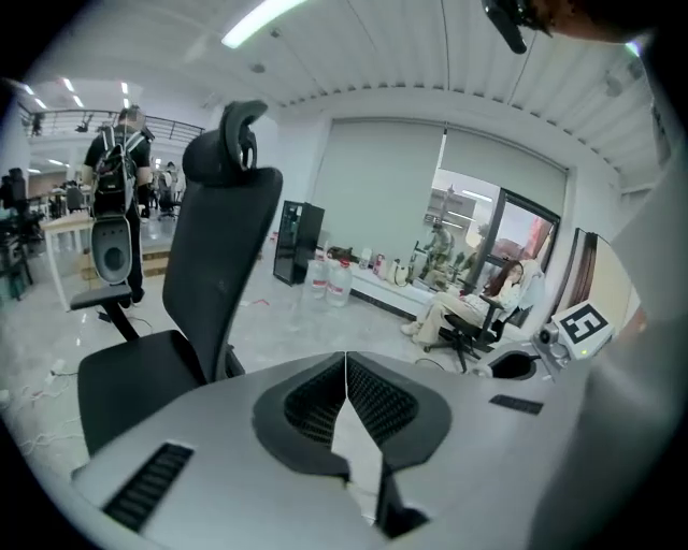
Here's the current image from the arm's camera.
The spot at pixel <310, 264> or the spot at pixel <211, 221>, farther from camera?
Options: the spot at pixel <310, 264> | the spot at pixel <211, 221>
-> the spot at pixel <310, 264>
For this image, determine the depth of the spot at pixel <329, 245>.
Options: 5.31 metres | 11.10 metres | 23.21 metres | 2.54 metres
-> 2.54 metres
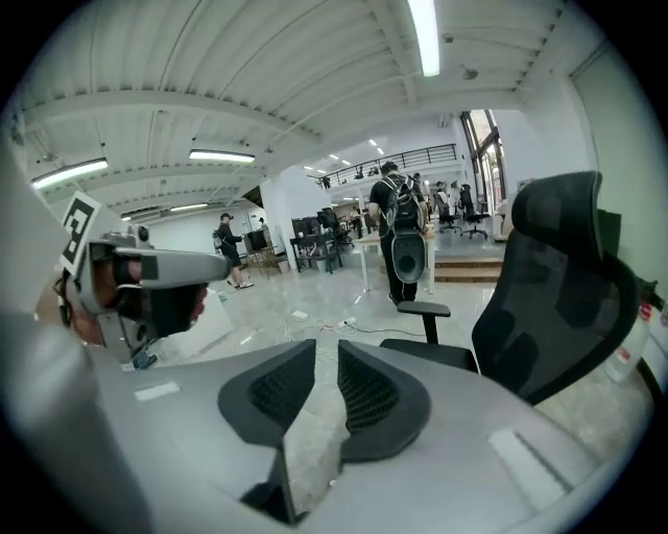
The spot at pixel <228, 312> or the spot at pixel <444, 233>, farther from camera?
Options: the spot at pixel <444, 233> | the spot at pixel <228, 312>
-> the spot at pixel <444, 233>
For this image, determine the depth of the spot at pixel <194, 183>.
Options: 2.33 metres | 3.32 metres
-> 3.32 metres
